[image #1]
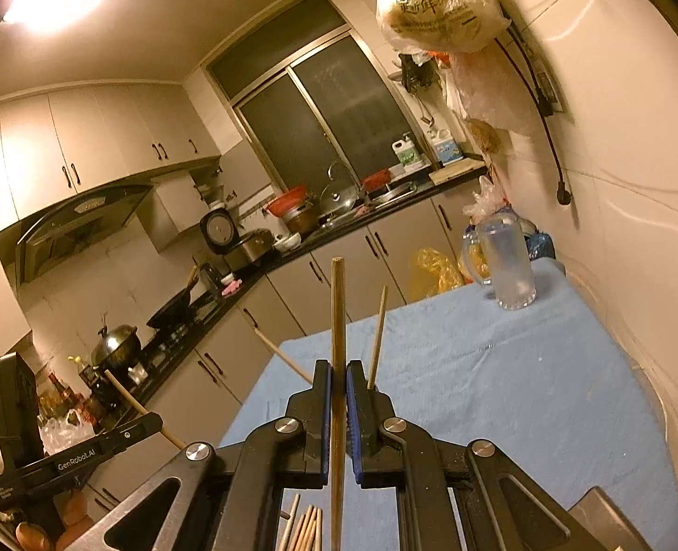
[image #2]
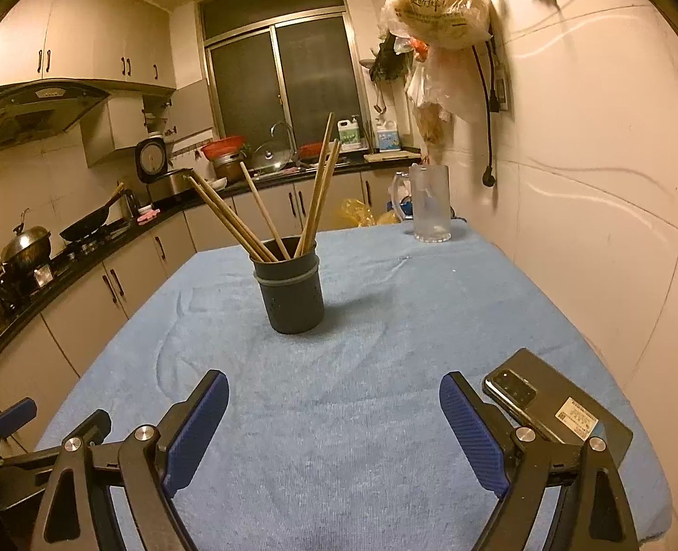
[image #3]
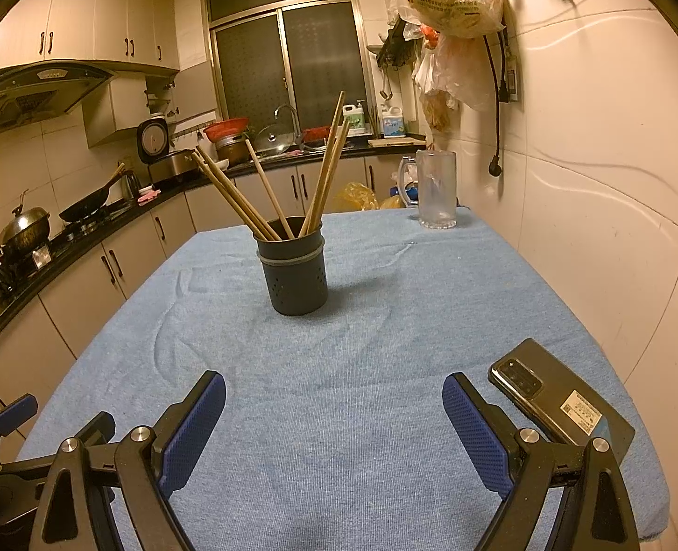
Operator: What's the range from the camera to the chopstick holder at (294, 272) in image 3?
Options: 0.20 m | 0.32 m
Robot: 0.32 m
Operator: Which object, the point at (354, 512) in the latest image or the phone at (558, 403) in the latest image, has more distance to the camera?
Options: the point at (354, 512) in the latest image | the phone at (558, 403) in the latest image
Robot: the phone at (558, 403) in the latest image
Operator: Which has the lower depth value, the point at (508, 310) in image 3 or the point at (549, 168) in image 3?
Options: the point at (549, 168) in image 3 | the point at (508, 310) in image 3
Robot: the point at (508, 310) in image 3
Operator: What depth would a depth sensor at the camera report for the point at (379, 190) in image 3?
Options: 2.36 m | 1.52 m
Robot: 1.52 m
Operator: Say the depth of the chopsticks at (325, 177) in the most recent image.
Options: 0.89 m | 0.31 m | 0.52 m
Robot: 0.31 m
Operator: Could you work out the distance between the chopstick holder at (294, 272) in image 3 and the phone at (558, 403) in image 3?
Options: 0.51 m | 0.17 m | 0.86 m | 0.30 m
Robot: 0.30 m
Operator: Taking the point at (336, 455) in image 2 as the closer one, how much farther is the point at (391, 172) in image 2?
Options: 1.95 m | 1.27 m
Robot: 1.27 m
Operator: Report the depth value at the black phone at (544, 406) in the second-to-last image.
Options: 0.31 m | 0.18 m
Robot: 0.18 m
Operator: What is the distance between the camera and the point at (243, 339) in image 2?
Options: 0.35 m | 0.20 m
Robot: 0.35 m
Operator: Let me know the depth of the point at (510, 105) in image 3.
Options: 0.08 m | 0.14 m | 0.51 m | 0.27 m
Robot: 0.51 m
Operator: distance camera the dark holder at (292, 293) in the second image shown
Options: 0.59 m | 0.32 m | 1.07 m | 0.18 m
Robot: 0.32 m
